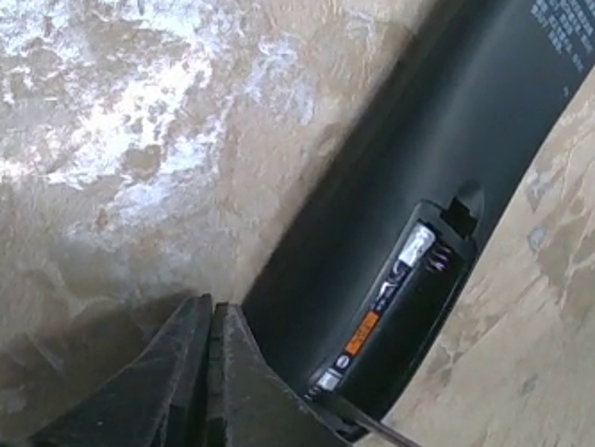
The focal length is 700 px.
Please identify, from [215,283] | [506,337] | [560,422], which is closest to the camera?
[215,283]

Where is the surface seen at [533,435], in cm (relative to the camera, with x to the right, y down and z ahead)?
(8.3, 7.5, 25.3)

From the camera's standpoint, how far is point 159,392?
9.3cm

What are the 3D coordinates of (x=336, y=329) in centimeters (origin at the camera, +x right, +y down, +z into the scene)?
(0.8, 2.3, 15.3)

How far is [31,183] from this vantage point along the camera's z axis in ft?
0.400

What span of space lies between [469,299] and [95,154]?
0.125 metres

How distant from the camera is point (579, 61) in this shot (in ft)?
0.590

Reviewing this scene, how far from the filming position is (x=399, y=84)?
166mm

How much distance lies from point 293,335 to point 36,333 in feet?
0.174

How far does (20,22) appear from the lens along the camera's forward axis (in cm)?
11.4

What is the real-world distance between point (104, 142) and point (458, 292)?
0.094 metres

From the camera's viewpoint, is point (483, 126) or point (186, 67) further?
point (483, 126)

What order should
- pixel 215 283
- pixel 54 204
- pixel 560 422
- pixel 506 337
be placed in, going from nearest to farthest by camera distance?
1. pixel 54 204
2. pixel 215 283
3. pixel 506 337
4. pixel 560 422

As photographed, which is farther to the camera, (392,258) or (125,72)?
(392,258)

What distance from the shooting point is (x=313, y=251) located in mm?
155

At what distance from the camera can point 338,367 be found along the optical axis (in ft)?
0.514

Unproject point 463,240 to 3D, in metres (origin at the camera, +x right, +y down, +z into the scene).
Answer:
(0.039, 0.004, 0.170)

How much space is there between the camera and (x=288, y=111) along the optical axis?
153 mm

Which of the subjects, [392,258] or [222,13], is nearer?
[222,13]

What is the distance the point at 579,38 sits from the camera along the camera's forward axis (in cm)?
17.7

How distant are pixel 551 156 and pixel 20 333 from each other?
163mm

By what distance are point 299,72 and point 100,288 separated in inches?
2.45

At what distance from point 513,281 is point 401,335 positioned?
7.0 cm
